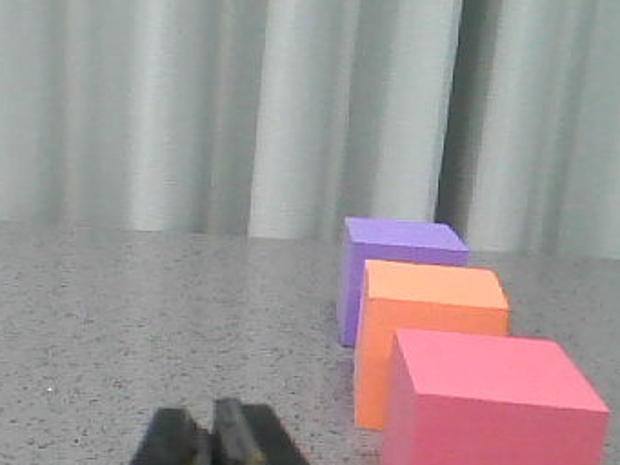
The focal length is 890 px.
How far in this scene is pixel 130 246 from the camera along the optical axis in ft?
2.163

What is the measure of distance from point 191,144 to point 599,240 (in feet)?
1.121

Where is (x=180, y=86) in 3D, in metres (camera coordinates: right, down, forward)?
(-0.101, -0.114, 0.692)

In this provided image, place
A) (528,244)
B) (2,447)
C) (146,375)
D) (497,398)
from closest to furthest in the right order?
1. (497,398)
2. (2,447)
3. (146,375)
4. (528,244)

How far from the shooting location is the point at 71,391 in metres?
0.399

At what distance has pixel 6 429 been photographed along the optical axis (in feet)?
1.175

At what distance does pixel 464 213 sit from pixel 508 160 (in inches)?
2.18

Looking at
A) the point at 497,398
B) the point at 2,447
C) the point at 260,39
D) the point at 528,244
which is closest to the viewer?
the point at 497,398

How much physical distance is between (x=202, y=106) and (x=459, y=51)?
0.206 meters

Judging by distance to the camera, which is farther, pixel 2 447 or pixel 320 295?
pixel 320 295

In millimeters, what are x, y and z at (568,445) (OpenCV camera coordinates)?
(81, 67, 291)

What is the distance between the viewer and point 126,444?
0.357m

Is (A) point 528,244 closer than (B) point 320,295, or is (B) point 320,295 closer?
(B) point 320,295

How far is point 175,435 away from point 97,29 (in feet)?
2.066

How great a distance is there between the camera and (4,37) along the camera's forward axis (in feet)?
2.187

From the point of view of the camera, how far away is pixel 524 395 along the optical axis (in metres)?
0.295

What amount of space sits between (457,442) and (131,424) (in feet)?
0.490

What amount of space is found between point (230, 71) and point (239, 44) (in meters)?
0.023

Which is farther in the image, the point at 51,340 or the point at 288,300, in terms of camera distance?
the point at 288,300

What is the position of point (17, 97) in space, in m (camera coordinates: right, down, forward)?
(-0.229, -0.107, 0.683)

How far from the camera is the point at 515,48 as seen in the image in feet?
2.304

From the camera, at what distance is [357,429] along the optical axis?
1.291ft

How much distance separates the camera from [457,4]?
689 millimetres
